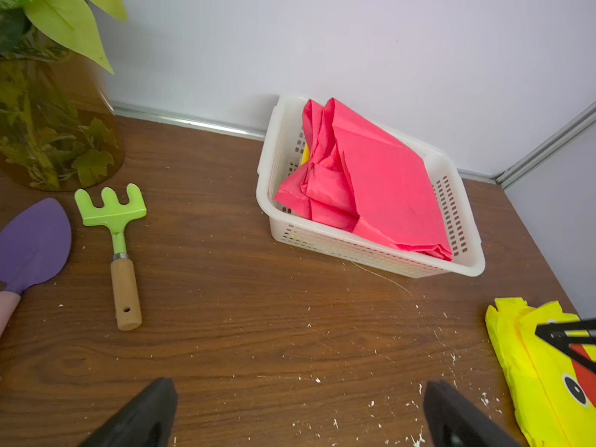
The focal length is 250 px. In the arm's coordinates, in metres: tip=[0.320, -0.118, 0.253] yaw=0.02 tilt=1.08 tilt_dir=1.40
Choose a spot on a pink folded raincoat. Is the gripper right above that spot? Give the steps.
Pink folded raincoat: at (376, 185)
Spot straight below the gripper: (233, 404)
Gap right in the picture ~ 0.152 m
Gap up in the picture ~ 0.244 m
Picture right, in the arm's axes = (cos(yaw), sin(yaw)) = (cos(0.02), sin(0.02)) = (1.000, 0.020)
Picture up, in the arm's axes = (-sin(yaw), cos(yaw)) = (-0.020, 1.000)
Move = gap right * picture right + gap up * picture up = 0.152 * (1.000, 0.020) + 0.244 * (-0.020, 1.000) = (0.147, 0.247) m
New position = tip + move = (0.320, -0.118) + (0.147, 0.247) = (0.467, 0.129) m
Length of the move = sqrt(0.147**2 + 0.247**2) = 0.287 m
Lined up (within 0.02 m)? 0.287 >= 0.02, so no
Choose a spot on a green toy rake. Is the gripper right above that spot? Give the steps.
Green toy rake: at (113, 209)
Spot straight below the gripper: (233, 404)
Gap right in the picture ~ -0.187 m
Gap up in the picture ~ 0.205 m
Picture right, in the arm's axes = (cos(yaw), sin(yaw)) = (cos(0.02), sin(0.02)) = (1.000, 0.020)
Picture up, in the arm's axes = (-sin(yaw), cos(yaw)) = (-0.020, 1.000)
Move = gap right * picture right + gap up * picture up = -0.187 * (1.000, 0.020) + 0.205 * (-0.020, 1.000) = (-0.191, 0.201) m
New position = tip + move = (0.320, -0.118) + (-0.191, 0.201) = (0.129, 0.083) m
Length of the move = sqrt((-0.191)**2 + 0.201**2) = 0.277 m
Lined up (within 0.02 m)? 0.277 >= 0.02, so no
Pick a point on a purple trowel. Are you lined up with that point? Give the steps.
Purple trowel: at (28, 248)
Spot straight below the gripper: (233, 404)
Gap right in the picture ~ -0.257 m
Gap up in the picture ~ 0.144 m
Picture right, in the arm's axes = (cos(yaw), sin(yaw)) = (cos(0.02), sin(0.02)) = (1.000, 0.020)
Picture up, in the arm's axes = (-sin(yaw), cos(yaw)) = (-0.020, 1.000)
Move = gap right * picture right + gap up * picture up = -0.257 * (1.000, 0.020) + 0.144 * (-0.020, 1.000) = (-0.260, 0.139) m
New position = tip + move = (0.320, -0.118) + (-0.260, 0.139) = (0.060, 0.021) m
Length of the move = sqrt((-0.260)**2 + 0.139**2) = 0.295 m
Lined up (within 0.02 m)? 0.295 >= 0.02, so no
